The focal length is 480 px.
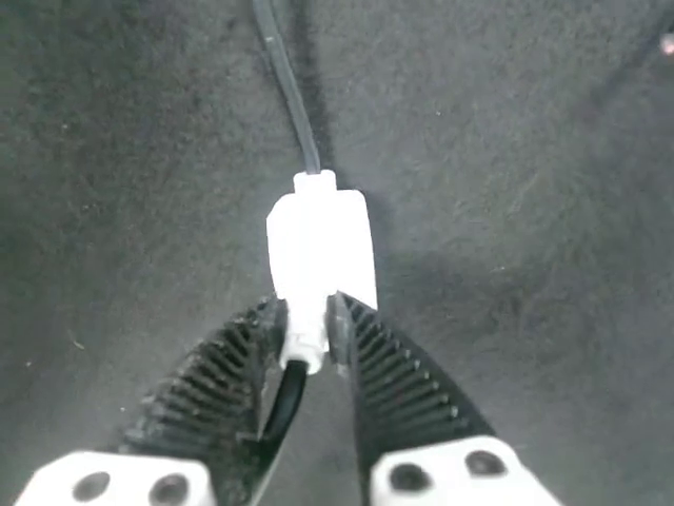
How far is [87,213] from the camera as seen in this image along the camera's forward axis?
0.15 m

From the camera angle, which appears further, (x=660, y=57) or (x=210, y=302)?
(x=210, y=302)

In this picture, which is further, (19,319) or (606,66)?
(19,319)

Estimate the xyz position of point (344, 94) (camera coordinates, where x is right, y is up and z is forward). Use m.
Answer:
(0.004, 0.041, 0.130)

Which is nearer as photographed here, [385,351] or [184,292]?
[385,351]

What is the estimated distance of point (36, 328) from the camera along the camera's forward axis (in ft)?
0.55

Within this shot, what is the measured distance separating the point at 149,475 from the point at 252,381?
1.15 inches

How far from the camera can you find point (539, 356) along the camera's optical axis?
0.17m

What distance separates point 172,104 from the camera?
0.431 ft

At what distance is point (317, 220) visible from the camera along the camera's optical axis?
13.3 cm

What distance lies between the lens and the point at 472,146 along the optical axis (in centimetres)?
13.5

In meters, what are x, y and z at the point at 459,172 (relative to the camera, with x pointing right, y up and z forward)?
(0.037, 0.021, 0.138)

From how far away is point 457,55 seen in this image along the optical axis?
0.12 meters

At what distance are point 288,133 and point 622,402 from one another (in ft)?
0.50

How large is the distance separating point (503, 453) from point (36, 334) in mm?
159

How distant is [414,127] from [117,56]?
8.1 centimetres

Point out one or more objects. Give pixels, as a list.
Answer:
- white rectangular plastic connector (320, 247)

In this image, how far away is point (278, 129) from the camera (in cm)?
13.4
